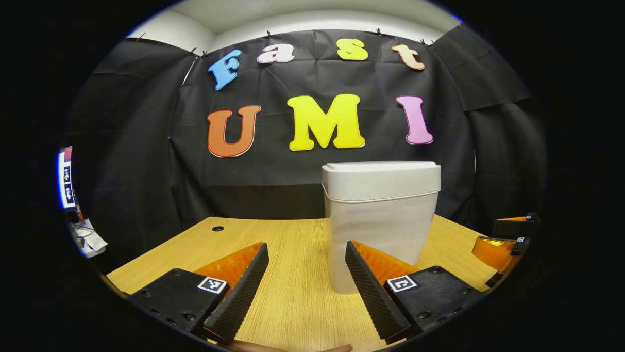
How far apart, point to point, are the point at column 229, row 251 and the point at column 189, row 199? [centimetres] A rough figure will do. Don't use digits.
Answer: Forty-seven centimetres.
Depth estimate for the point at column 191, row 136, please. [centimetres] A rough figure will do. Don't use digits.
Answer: Sixty-four centimetres.
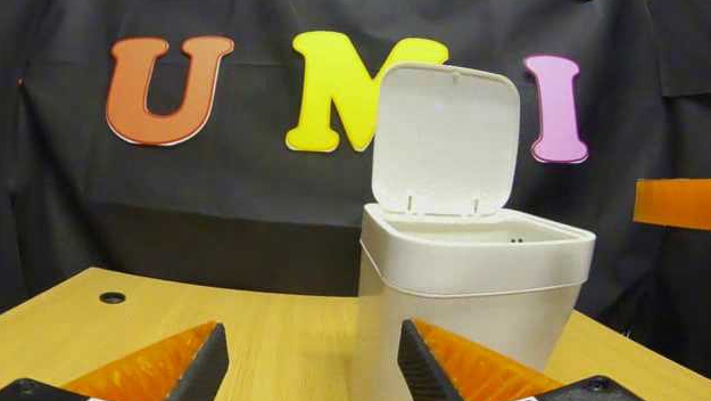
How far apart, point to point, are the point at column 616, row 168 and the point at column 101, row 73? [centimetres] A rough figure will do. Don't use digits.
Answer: One hundred twenty-four centimetres.
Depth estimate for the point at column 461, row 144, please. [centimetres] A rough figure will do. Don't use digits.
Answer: Forty-one centimetres.
